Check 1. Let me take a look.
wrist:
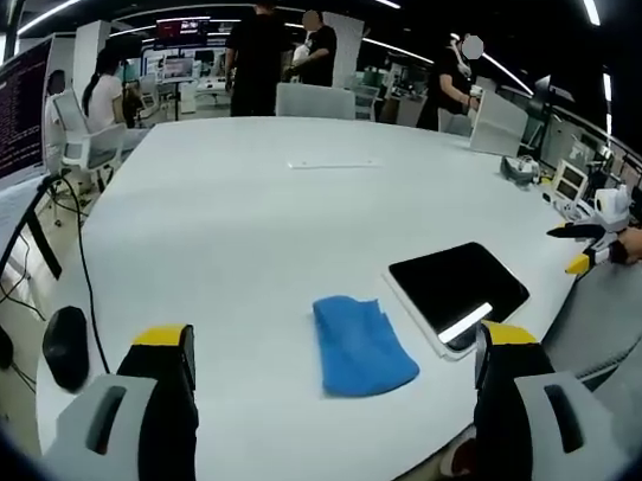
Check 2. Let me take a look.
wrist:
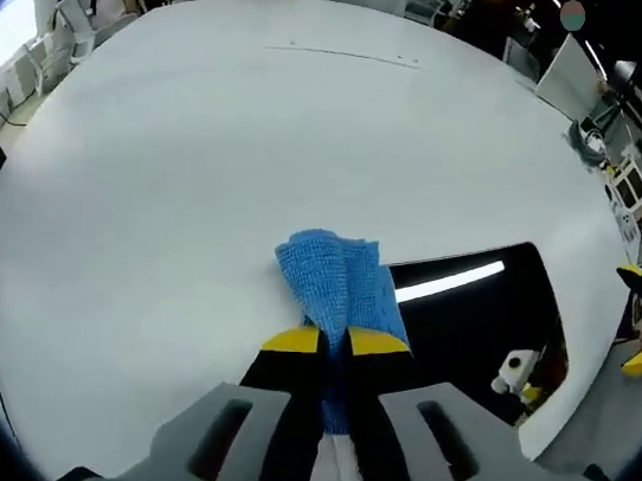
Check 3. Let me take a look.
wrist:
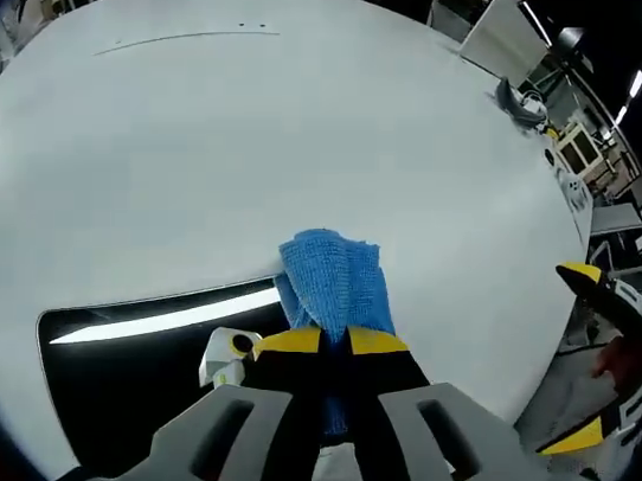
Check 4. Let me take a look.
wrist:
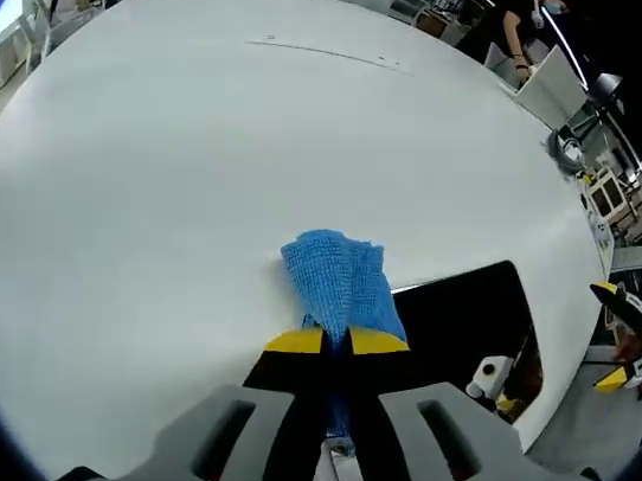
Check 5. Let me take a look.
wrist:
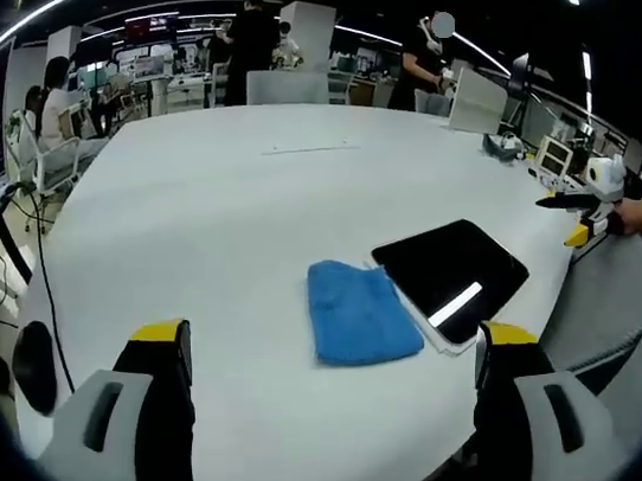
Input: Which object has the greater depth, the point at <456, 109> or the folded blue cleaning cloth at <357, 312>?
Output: the point at <456, 109>
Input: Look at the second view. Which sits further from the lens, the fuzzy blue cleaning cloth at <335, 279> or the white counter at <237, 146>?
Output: the white counter
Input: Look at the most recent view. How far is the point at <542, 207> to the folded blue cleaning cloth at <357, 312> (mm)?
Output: 681 millimeters
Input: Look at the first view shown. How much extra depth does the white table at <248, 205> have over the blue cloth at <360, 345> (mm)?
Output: 196 millimeters
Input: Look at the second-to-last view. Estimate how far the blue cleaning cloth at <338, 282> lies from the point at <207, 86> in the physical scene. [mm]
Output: 234 millimeters
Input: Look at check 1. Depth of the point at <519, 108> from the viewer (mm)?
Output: 1143 millimeters
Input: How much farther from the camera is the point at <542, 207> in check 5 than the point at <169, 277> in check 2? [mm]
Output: 375 millimeters
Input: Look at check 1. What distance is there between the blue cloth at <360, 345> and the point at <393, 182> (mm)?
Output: 456 millimeters
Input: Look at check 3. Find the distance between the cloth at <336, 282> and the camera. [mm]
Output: 124 millimeters
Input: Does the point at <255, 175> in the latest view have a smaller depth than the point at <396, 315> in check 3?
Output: no
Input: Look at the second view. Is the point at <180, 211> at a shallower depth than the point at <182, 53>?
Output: yes
